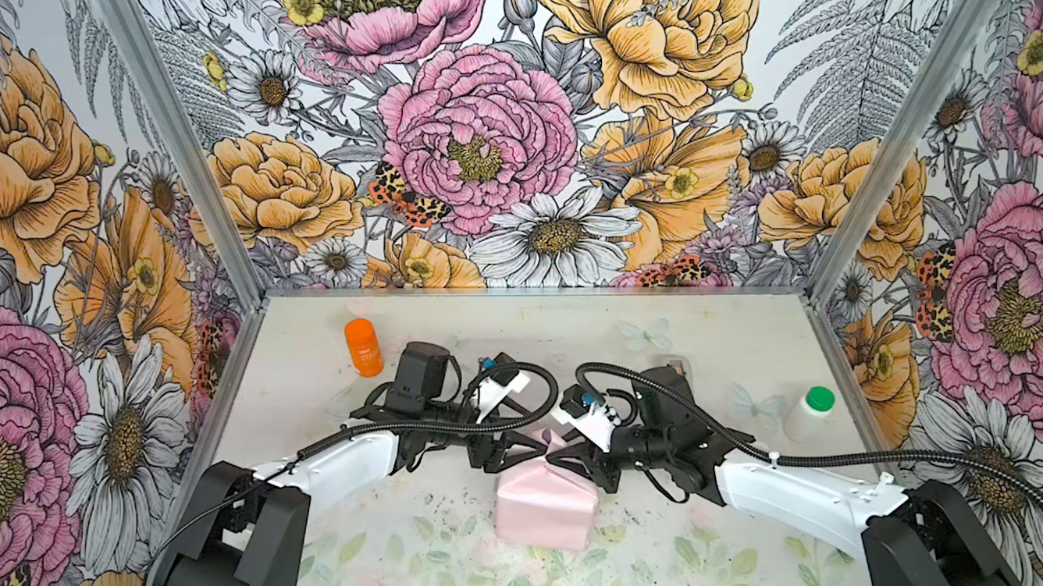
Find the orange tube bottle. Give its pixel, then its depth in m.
(363, 343), 1.051 m
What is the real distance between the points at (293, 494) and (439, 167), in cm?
73.4
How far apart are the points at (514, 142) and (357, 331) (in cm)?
43.1
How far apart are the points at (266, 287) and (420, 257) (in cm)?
35.5
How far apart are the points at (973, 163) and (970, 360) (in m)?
0.290
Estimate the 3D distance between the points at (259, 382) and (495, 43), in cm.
72.3
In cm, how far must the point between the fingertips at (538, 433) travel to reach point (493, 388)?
12.3
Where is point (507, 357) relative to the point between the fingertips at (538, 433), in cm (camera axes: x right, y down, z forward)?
-4.2, -10.8, -7.3
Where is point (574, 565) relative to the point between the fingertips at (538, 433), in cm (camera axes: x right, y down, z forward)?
5.6, 20.1, 4.0
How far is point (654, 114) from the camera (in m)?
1.000
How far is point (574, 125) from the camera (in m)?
1.012
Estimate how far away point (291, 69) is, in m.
0.936
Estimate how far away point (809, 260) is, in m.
1.247
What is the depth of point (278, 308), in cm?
124.0
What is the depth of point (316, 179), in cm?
108.4
